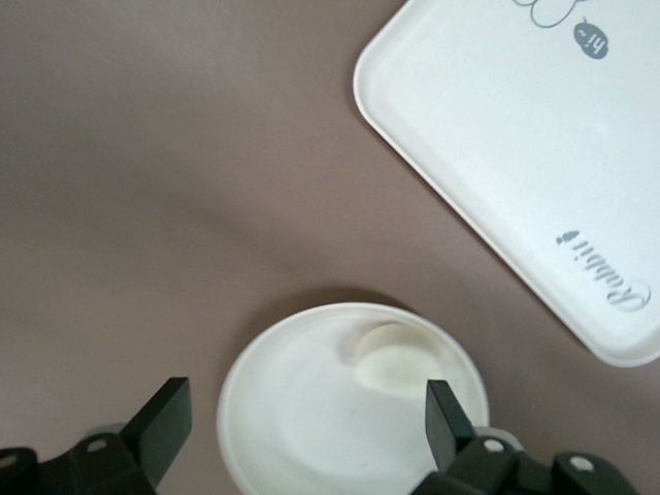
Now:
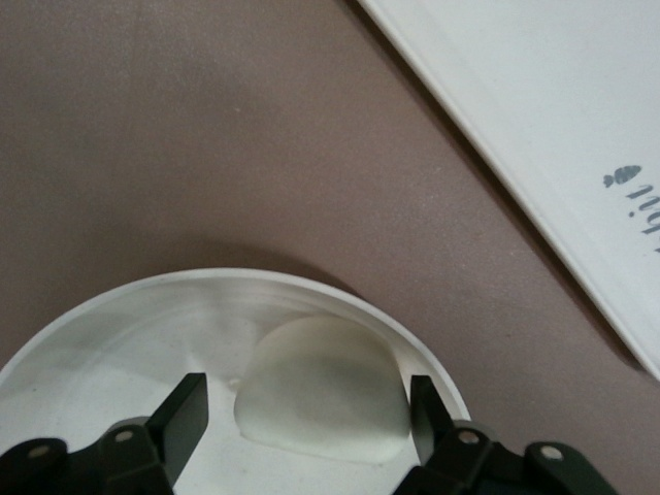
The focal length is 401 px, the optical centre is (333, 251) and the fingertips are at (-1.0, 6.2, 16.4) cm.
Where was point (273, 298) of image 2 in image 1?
[366, 315]
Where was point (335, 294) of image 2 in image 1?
[400, 313]
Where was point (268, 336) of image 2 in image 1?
[367, 336]
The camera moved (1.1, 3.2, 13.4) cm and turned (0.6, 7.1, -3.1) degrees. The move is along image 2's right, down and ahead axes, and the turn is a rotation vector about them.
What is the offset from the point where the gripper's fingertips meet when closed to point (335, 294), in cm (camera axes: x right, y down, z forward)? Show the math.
Match in image 1: (400, 313)
Lens distortion: small
With the camera's turn undone = (400, 313) rotated by (-0.6, -7.1, 3.1) degrees = (346, 319)
Shift in y = 319 - 294 = 25 px
Pixels from centre = 319 - 251 = 68 px
Depth = (focal length × move down - pixels from centre × move ahead) / shift = (401 × 3.2 - 68 × 13.4) / 25 = (1283.2 - 911.2) / 25 = 372 / 25 = 14.9 cm
Right of the camera = (x - centre x) × depth / focal length = (335 - 333) × 14.9 / 401 = 0.1 cm
Down from the camera = (y - centre y) × depth / focal length = (294 - 251) × 14.9 / 401 = 1.6 cm
From the fingertips = (right, down, depth) - fingertips = (0.1, 1.6, 14.9) - (-1.0, 6.2, 16.4) = (1.1, -4.6, -1.5) cm
Between the fingers? no
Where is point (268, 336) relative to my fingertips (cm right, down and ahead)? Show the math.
Match in image 1: (367, 336)
Lens distortion: too large to triangulate
Depth by eye ≈ 15.1 cm
Right of the camera = (x - centre x) × depth / focal length = (268 - 333) × 15.1 / 401 = -2.4 cm
Down from the camera = (y - centre y) × depth / focal length = (336 - 251) × 15.1 / 401 = 3.2 cm
From the fingertips = (right, down, depth) - fingertips = (-2.4, 3.2, 15.1) - (-1.0, 6.2, 16.4) = (-1.4, -3.0, -1.3) cm
Between the fingers? no
